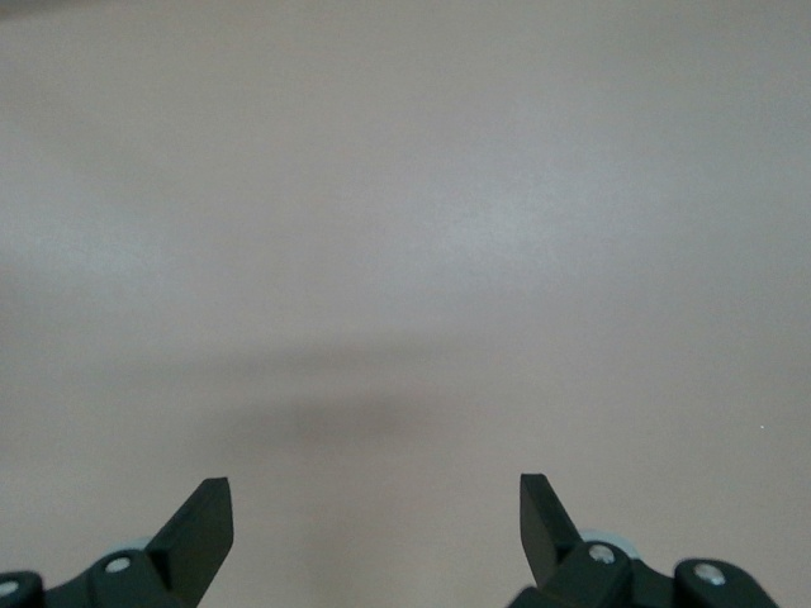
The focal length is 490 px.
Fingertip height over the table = 44 centimetres
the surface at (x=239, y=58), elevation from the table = 0 centimetres
